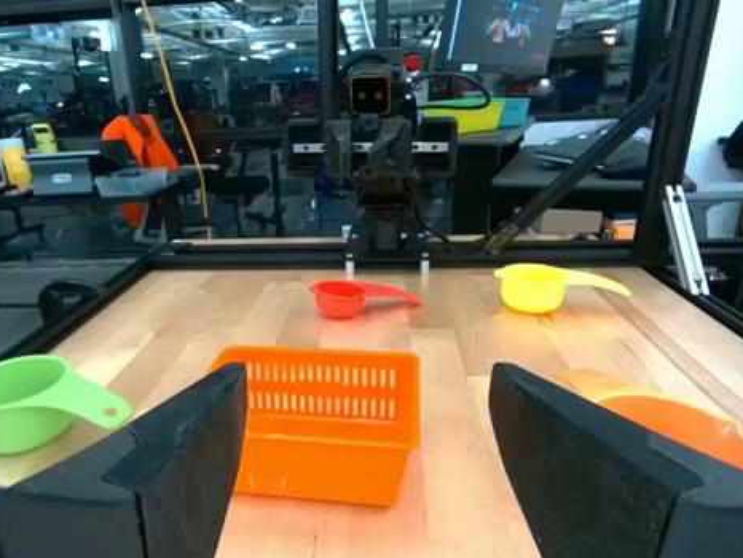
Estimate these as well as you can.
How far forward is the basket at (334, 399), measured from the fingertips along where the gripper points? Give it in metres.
The basket at (334, 399): 0.256 m.
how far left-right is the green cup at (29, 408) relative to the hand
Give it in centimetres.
That's 22.3 cm to the left.
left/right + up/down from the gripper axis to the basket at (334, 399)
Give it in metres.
It's 0.001 m to the right and 0.162 m down in the gripper's frame.
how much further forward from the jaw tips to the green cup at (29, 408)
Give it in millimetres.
Roughly 227 mm ahead of the tips.
